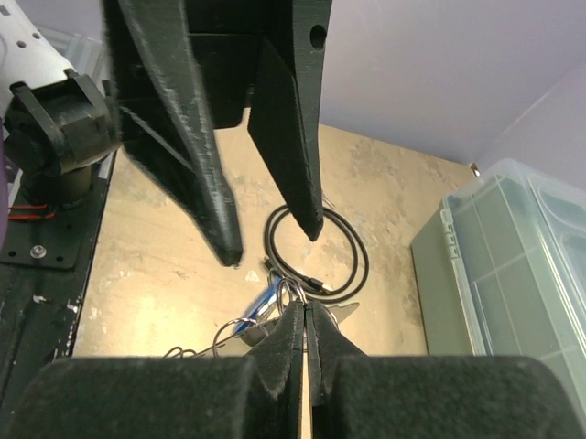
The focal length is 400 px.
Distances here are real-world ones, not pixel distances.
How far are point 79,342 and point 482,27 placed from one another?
727 millimetres

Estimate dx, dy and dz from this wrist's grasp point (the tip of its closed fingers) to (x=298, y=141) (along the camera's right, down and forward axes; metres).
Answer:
(-0.003, -0.060, 0.014)

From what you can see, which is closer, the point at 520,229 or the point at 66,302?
the point at 66,302

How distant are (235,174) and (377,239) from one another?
0.794ft

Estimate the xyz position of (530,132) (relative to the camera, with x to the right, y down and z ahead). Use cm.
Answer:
(48.7, -17.9, 78.8)

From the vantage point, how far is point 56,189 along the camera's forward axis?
1.370 feet

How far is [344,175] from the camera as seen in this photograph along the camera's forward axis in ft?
2.256

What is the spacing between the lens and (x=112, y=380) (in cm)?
3.3

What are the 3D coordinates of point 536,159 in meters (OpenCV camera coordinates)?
(0.484, -0.120, 0.766)

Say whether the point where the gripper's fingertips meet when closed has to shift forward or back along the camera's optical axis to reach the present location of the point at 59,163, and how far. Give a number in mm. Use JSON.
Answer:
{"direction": "forward", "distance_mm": 202}

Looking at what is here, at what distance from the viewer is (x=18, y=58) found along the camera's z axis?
34.1cm

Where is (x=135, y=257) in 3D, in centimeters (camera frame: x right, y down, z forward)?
(-17.8, 4.3, 45.6)

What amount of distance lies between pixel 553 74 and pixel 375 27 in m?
0.381

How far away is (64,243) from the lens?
0.424 meters

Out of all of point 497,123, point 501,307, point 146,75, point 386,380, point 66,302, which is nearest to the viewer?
point 386,380

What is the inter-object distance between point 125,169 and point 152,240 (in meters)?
0.110

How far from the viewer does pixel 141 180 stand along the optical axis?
519 mm

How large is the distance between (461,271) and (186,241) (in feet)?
1.130

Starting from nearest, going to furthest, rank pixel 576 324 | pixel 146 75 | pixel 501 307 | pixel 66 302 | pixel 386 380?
pixel 386 380
pixel 146 75
pixel 576 324
pixel 66 302
pixel 501 307

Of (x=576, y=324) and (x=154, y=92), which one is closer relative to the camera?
(x=154, y=92)

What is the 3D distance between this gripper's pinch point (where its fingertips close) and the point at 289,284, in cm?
35.5

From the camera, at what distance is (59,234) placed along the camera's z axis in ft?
1.405

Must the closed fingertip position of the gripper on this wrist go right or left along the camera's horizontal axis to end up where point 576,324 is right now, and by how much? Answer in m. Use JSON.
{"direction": "right", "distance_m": 0.263}

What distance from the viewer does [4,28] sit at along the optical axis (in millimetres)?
339

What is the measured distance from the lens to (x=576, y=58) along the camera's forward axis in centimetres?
70.8

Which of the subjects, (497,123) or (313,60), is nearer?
(313,60)

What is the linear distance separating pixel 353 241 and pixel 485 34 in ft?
1.389
